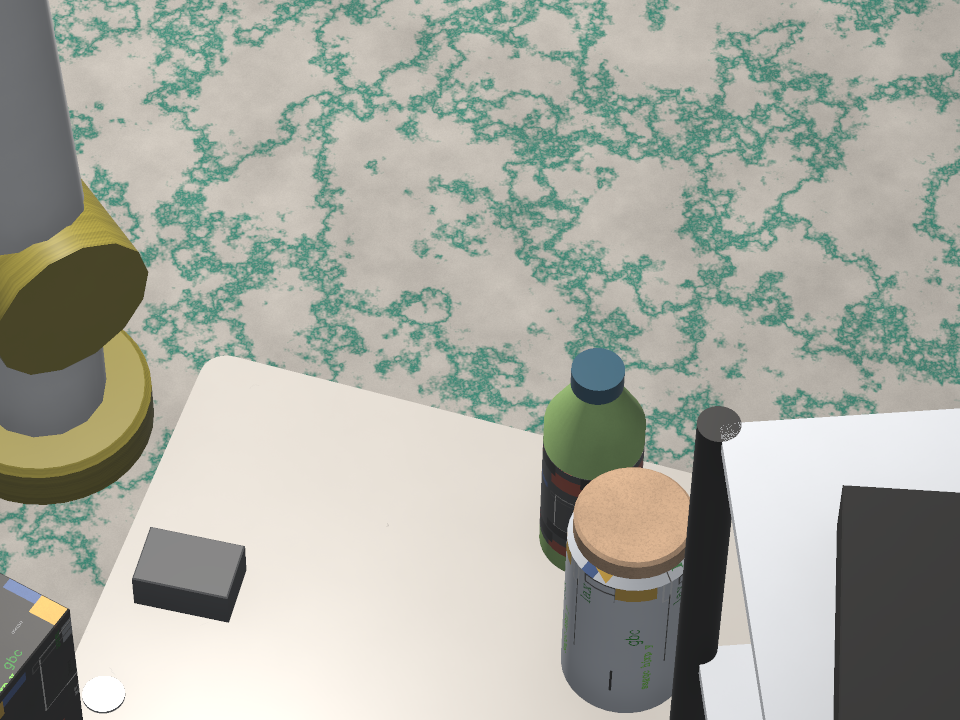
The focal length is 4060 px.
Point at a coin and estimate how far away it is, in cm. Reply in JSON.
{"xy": [103, 694], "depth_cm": 230.5}
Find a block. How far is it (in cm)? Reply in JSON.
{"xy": [189, 574], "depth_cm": 232.7}
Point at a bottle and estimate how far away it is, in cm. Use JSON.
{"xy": [585, 441], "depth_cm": 226.7}
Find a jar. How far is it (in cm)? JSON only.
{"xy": [624, 589], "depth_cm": 220.0}
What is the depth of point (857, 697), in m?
1.804
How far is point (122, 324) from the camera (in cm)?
230.8
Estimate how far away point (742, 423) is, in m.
1.939
